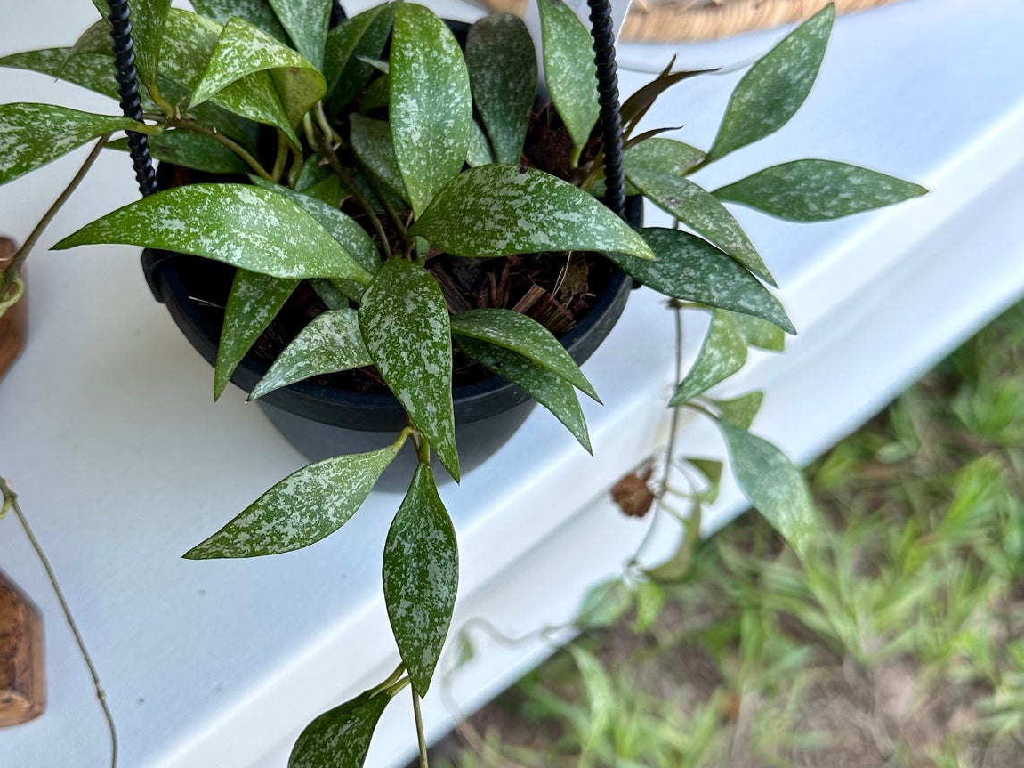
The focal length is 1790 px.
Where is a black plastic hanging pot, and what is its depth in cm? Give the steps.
Position in the image: (380, 400)
Edges: (195, 349), (593, 353)
Span in pixels = √((593 - 195)² + (353 - 349)²) = 398 px
Real span ≈ 11.6 cm
Depth = focal length · real span / span in pixels = 1790 · 11.6 / 398 = 52.2 cm
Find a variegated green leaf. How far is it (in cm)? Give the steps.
Position in the image: (229, 230)
Edges: (61, 239), (370, 274)
Span in pixels = √((370 - 61)² + (274 - 239)²) = 311 px
Real span ≈ 8.0 cm
Depth = focal length · real span / span in pixels = 1790 · 8.0 / 311 = 46.0 cm
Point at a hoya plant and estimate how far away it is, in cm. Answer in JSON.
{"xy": [358, 243], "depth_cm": 51.4}
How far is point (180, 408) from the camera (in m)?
0.65
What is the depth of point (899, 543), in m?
0.91
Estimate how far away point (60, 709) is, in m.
0.58
